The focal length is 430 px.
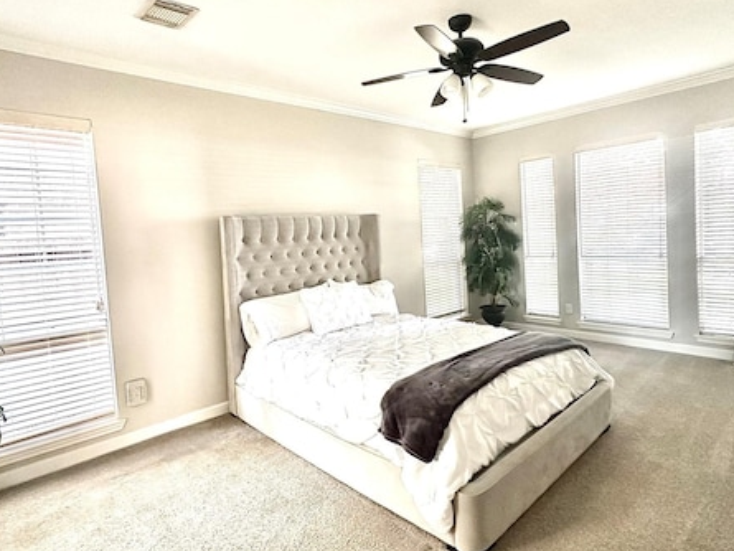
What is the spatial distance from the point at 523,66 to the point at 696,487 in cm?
313

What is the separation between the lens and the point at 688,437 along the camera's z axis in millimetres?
2866

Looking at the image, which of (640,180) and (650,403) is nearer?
(650,403)

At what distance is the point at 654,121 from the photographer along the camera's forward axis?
435 centimetres

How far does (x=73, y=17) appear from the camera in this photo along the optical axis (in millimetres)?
2436

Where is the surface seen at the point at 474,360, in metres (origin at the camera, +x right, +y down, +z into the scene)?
(0.64, 0.50, 2.57)

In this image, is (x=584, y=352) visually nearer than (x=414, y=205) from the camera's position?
Yes

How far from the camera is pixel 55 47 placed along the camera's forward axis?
2779 mm

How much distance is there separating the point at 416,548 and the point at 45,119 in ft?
10.9

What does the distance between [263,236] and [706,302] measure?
437 centimetres

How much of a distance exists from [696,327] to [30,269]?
5.76 meters

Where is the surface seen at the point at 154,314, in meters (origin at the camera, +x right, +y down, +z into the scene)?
(-1.62, 0.29, 3.33)

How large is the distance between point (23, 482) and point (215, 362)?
1365 mm

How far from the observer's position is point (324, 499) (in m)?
2.49

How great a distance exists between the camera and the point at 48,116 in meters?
2.79

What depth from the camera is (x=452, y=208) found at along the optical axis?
18.8 ft

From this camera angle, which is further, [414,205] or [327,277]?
[414,205]

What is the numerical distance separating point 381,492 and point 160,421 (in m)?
1.97

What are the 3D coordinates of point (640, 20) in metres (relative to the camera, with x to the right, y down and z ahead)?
(1.81, -1.69, 2.75)

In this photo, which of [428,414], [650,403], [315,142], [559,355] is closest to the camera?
[428,414]

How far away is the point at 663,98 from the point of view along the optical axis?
4262 mm

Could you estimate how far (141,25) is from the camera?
2.56 metres

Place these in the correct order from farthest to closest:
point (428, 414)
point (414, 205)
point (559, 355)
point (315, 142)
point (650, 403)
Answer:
point (414, 205) > point (315, 142) > point (650, 403) > point (559, 355) > point (428, 414)
